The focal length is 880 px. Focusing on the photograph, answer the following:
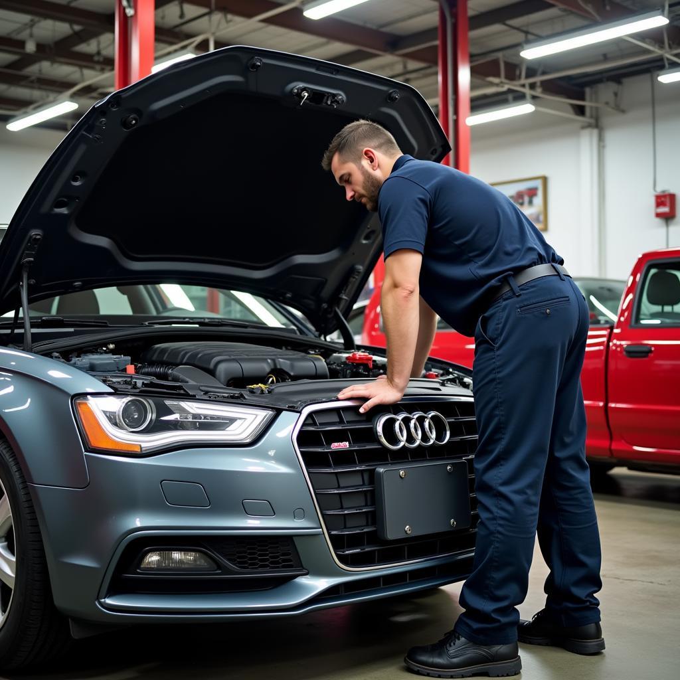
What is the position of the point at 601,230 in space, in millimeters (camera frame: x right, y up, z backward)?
(4349, 1829, -14625)

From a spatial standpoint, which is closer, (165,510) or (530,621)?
(165,510)

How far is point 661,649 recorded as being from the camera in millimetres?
2631

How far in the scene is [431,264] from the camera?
8.49ft

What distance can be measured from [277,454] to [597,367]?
10.5 feet

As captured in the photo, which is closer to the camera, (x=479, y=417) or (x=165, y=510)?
(x=165, y=510)

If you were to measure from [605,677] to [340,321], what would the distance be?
6.11 ft

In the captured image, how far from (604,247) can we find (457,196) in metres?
12.8

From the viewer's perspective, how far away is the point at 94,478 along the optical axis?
2105 mm

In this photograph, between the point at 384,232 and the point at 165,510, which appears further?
the point at 384,232

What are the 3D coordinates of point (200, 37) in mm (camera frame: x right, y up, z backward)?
(-1837, 3994, -11602)

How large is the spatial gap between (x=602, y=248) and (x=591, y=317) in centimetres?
954

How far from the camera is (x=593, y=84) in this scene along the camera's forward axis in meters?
15.0

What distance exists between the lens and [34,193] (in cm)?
262

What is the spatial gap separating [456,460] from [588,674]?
684 mm

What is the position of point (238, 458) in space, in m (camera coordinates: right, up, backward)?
(-0.25, -0.29, -2.18)

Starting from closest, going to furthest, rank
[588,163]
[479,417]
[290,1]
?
1. [479,417]
2. [290,1]
3. [588,163]

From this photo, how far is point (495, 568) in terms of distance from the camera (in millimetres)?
2395

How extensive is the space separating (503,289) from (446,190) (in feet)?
1.07

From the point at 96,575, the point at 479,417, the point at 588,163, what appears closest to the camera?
the point at 96,575

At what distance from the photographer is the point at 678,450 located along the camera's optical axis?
15.3 ft

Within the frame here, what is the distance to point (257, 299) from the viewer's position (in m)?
4.09

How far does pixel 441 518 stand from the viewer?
98.7 inches
